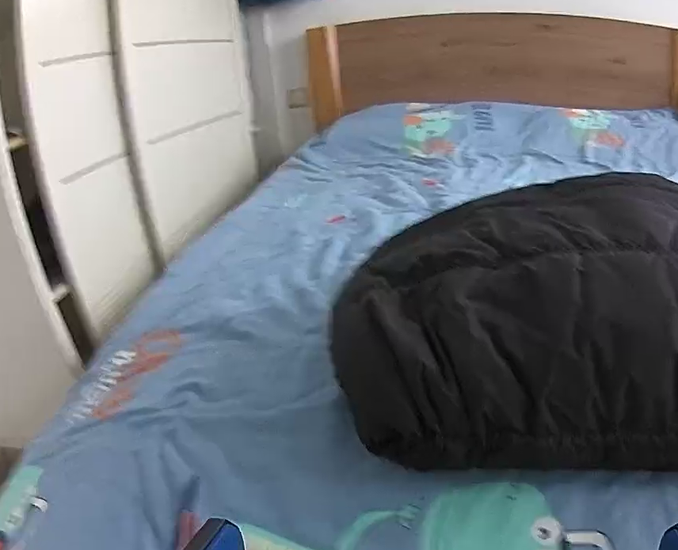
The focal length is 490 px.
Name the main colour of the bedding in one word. Blue
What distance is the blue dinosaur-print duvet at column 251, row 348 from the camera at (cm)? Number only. 58.5
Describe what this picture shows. A dark, puffy quilted item lies on a bed with printed bedding and a wooden headboard, beside a wardrobe with pale sliding doors.
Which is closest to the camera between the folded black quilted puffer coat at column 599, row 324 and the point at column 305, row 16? folded black quilted puffer coat at column 599, row 324
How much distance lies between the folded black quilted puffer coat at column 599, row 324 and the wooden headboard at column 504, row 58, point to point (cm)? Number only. 171.0
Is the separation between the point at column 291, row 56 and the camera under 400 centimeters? Yes
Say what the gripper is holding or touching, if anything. Nothing visible
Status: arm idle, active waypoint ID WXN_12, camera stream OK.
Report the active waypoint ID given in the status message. The active waypoint ID is WXN_12.
